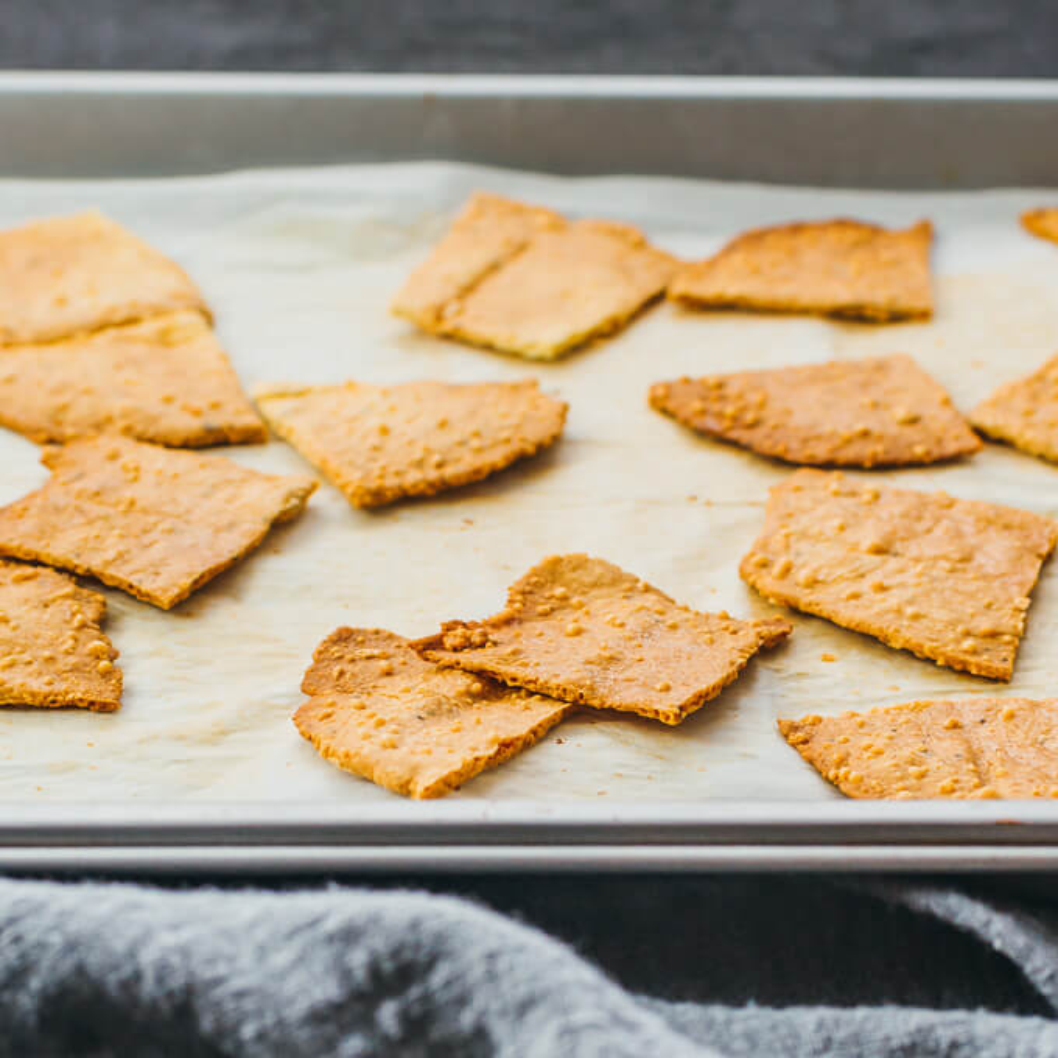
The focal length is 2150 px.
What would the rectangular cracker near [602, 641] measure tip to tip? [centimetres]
Measured along its longest side, the rectangular cracker near [602, 641] is about 8.2 cm.
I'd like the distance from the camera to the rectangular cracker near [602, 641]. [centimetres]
The z-distance from the camera to the rectangular cracker near [602, 641] is 48.0 cm.
